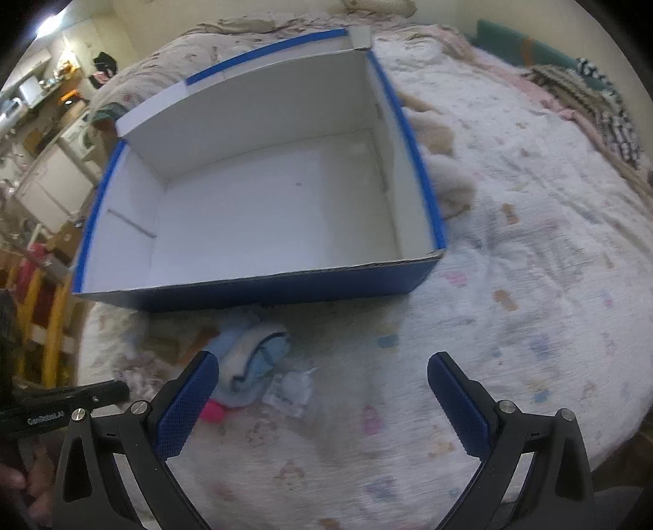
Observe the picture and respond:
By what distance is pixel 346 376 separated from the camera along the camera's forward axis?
0.661 ft

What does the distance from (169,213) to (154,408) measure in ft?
1.108

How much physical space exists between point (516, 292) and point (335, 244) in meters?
0.194

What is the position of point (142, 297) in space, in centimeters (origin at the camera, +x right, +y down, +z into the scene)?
(-15.1, 1.2, 16.8)

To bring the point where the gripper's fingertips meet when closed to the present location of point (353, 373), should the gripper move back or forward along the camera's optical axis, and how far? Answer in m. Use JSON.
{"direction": "forward", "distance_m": 0.073}

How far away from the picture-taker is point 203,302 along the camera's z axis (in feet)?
0.657

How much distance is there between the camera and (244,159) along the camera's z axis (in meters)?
0.306

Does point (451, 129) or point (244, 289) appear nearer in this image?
point (244, 289)

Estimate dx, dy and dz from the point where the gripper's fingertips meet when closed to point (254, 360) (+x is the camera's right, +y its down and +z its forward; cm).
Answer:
(-5.1, 1.8, 3.7)

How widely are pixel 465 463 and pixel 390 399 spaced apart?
94mm

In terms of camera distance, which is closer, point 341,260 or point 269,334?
point 269,334

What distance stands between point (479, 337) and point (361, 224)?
15.8cm

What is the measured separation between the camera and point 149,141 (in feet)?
0.794

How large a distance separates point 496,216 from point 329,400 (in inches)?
10.24

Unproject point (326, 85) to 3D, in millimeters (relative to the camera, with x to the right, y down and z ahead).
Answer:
(2, -218, 213)

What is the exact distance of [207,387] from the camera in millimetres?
94

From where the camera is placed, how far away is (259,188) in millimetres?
285

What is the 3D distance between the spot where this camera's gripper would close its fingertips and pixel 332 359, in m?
0.087

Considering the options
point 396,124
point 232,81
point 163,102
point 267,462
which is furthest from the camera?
point 163,102

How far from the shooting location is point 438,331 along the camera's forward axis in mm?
204

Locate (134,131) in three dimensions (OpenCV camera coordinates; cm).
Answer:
(-25.5, -20.3, 21.5)

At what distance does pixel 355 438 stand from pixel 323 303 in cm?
12.5

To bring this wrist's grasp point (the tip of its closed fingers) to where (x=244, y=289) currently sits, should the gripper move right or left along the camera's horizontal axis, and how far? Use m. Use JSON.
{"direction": "left", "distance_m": 0.052}

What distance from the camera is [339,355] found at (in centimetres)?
21.2

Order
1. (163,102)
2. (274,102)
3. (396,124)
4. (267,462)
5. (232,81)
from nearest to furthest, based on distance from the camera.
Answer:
(396,124)
(267,462)
(232,81)
(274,102)
(163,102)

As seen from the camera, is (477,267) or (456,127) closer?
(477,267)

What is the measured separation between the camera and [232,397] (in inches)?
6.75
